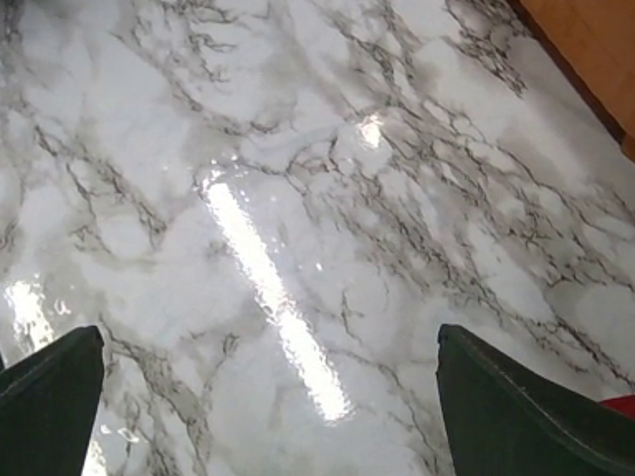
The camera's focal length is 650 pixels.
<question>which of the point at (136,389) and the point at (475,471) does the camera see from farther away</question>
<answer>the point at (136,389)</answer>
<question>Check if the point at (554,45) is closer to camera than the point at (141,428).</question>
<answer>no</answer>
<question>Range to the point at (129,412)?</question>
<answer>356 mm</answer>
